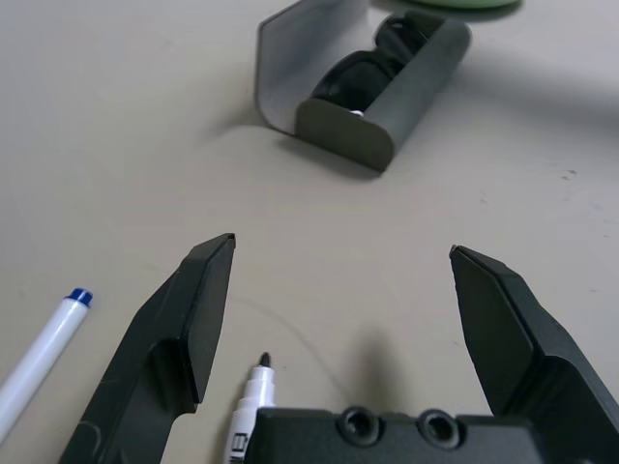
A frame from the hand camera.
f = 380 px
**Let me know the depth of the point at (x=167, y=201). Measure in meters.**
It's 0.187 meters away.

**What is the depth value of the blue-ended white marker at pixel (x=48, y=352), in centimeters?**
The blue-ended white marker at pixel (x=48, y=352) sits about 13.9 centimeters away.

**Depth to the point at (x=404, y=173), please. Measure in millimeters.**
Close to 204 millimeters.

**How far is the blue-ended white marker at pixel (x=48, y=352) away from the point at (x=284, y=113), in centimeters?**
They're about 16.8 centimeters apart.

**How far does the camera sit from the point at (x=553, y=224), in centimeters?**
Roughly 18.4 centimeters from the viewpoint.

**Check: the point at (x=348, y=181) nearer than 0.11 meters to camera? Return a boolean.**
false

